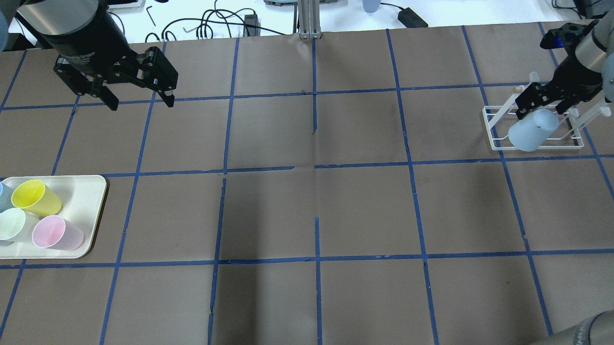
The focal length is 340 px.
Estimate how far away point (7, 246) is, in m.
0.831
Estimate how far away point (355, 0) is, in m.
1.230
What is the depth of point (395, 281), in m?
0.757
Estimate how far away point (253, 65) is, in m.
1.038
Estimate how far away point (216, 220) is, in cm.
83.7
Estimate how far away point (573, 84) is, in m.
0.599
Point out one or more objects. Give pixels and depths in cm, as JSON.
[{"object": "blue cup on desk", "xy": [371, 6], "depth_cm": 118.7}, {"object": "pink plastic cup", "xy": [54, 233], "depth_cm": 80.7}, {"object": "yellow plastic cup", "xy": [33, 196], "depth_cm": 84.3}, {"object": "pale green plastic cup", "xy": [15, 224], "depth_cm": 81.5}, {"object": "black allen key", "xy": [147, 9], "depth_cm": 128.8}, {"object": "blue plastic cup on tray", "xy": [6, 203], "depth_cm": 81.9}]
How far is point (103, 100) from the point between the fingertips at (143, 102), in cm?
5.4
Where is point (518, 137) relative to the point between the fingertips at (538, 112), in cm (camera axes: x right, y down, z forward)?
-1.8, 5.1, 4.1
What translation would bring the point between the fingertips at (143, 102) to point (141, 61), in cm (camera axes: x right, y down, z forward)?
4.4, -3.6, -9.3
